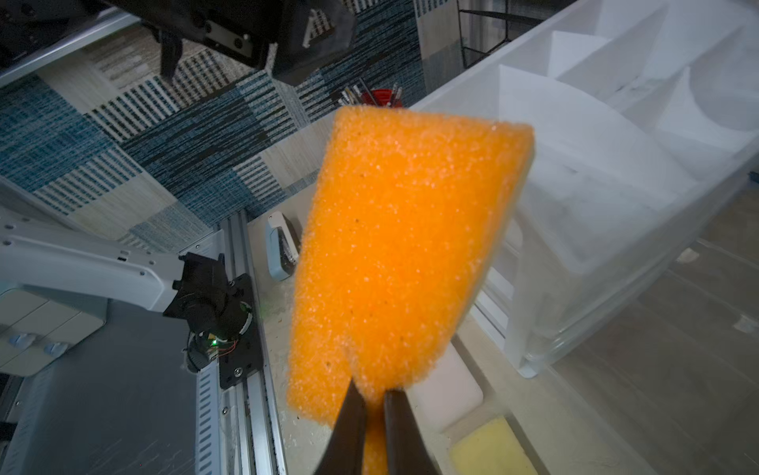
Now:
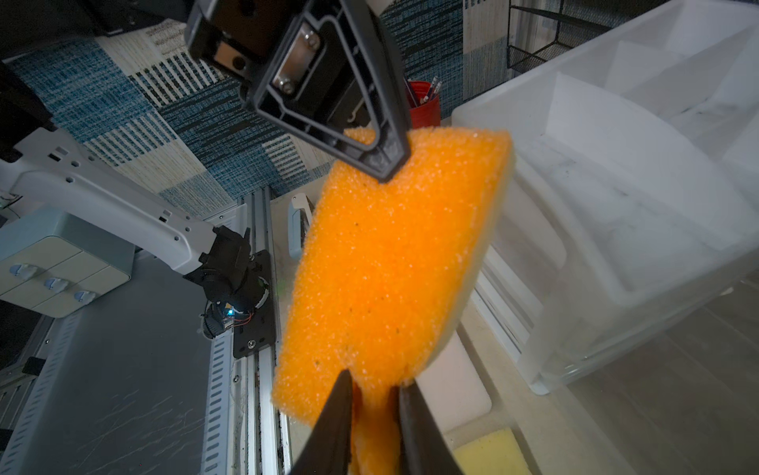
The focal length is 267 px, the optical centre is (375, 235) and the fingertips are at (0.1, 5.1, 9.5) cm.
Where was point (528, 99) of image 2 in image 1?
[477, 92]
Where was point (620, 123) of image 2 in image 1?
[558, 104]
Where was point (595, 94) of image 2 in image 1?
[535, 81]
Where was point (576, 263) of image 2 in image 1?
[533, 241]
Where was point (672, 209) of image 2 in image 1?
[615, 178]
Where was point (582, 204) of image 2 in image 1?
[538, 184]
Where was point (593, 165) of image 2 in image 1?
[545, 147]
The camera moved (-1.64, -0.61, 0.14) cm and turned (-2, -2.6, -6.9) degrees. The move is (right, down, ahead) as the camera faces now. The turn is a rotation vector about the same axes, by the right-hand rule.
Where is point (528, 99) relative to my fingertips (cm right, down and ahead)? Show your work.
Same point in image 1: (477, 92)
Lens distortion: small, but non-square pixels can throw off triangulation
Estimated depth ≈ 23.5 cm
Right of the camera ≈ 13.5 cm
Down from the camera ≈ -11.2 cm
Offset = (right, down, depth) − fingertips = (13.5, -11.2, 23.5) − (0.1, 5.1, 9.5) = (13.4, -16.3, 14.0) cm
If I closed now, would that point be between the fingertips? no
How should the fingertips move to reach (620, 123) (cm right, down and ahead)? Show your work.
Same point in image 1: (558, 104)
Lens distortion: small
With the camera's turn undone = (558, 104) rotated by (2, 2.6, 6.9) degrees = (596, 113)
Disparity in x = 596 − 620 = -24 px
Pixels from centre = 596 − 375 = 221 px
Depth = (focal length × move right − pixels from centre × move ahead) ÷ disparity = (267 × (-1.64) − 221 × 0.14) ÷ (-24) = (-437.88 − 30.94) ÷ (-24) = -468.82 ÷ (-24) = 19.5 cm
Right of the camera ≈ 18.0 cm
Down from the camera ≈ -7.6 cm
Offset = (right, down, depth) − fingertips = (18.0, -7.6, 19.5) − (0.1, 5.1, 9.5) = (17.9, -12.7, 10.0) cm
If I closed now, would that point be between the fingertips? no
